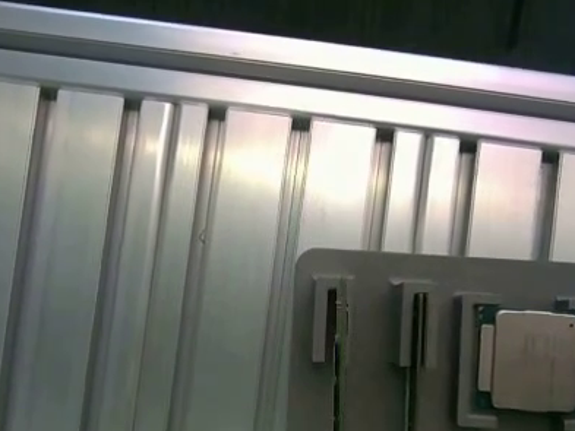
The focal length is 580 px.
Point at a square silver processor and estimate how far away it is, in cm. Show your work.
Location: (537, 344)
Edges: (534, 311), (534, 411)
Span in pixels = 411 − 311 = 100 px
Actual span ≈ 4.2 cm
Distance from the camera = focal length × actual span / span in pixels = 580 × 4.2 / 100 = 24.4 cm
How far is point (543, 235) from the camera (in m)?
0.270
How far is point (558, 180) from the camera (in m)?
0.272
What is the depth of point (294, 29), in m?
1.118
